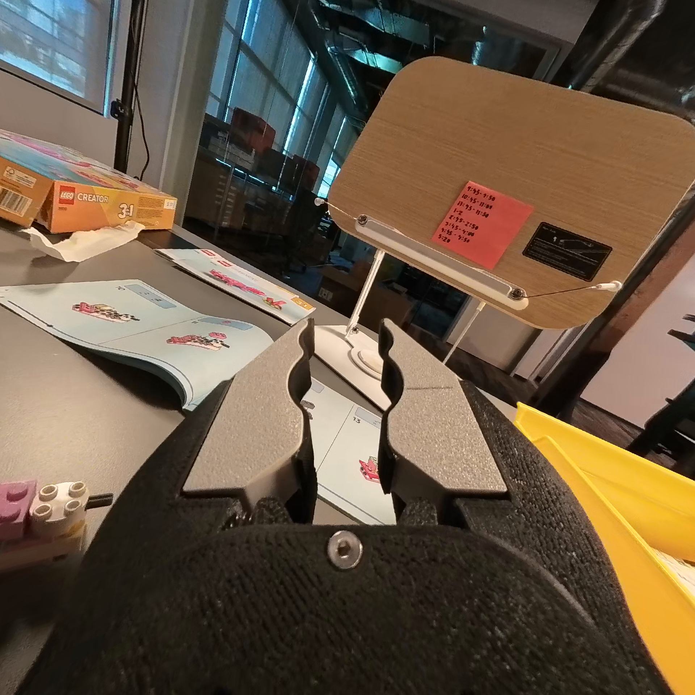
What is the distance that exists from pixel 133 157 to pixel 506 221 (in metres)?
3.768

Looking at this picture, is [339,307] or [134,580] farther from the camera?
[339,307]

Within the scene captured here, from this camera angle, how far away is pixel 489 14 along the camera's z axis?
78.35 inches

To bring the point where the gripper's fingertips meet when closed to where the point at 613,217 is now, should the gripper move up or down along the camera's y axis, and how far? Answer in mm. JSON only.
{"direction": "up", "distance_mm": 117}

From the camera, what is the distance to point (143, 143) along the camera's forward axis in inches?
109.61

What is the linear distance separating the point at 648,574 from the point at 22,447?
0.892 ft

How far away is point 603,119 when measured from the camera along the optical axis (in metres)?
0.299

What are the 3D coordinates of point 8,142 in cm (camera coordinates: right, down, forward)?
(-42.3, -25.6, 36.3)

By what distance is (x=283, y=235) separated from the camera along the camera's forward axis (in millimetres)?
4303

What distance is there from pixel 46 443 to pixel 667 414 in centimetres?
275.6

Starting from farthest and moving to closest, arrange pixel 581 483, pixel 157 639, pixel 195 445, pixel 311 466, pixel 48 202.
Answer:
1. pixel 48 202
2. pixel 311 466
3. pixel 581 483
4. pixel 195 445
5. pixel 157 639

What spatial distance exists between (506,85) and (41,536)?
0.518m

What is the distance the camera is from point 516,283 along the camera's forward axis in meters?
0.312

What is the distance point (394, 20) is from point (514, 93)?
384.2 centimetres

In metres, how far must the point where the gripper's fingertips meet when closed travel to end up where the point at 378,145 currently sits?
0.330

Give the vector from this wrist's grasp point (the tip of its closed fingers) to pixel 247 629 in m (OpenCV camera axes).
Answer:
(-0.014, 0.054, -0.112)

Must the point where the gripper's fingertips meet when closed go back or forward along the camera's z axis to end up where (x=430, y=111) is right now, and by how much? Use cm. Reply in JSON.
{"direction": "forward", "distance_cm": 20.2}

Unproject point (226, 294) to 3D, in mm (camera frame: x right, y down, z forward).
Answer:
(-173, -76, 417)

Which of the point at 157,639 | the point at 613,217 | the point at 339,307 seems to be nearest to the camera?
the point at 157,639

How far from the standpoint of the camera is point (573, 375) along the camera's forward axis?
2.404m

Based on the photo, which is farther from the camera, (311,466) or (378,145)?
(378,145)

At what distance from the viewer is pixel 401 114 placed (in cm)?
36.6

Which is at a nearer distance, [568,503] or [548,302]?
[568,503]

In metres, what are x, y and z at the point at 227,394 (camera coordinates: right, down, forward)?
(-0.037, 0.014, 0.089)

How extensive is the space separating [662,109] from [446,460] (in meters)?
3.910

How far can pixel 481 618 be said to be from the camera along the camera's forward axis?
43mm

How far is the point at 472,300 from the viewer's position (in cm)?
373.5
